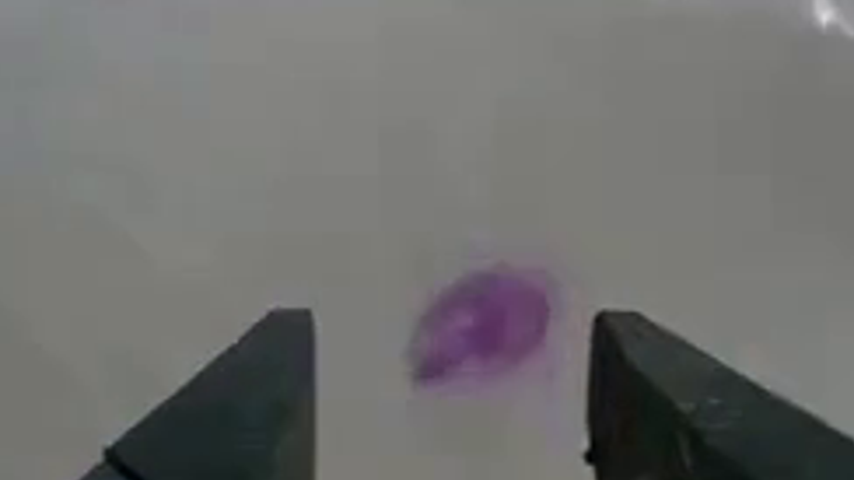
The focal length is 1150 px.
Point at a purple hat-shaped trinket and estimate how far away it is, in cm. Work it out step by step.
Location: (481, 327)
Edges: (418, 325), (551, 325)
Size in the image = 551 - 418 = 133 px
Real size ≈ 2.1 cm
Depth = focal length * real size / size in the image = 1150 * 2.1 / 133 = 18.2 cm
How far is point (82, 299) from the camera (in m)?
0.206
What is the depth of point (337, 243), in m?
0.178
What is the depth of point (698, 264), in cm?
15.2
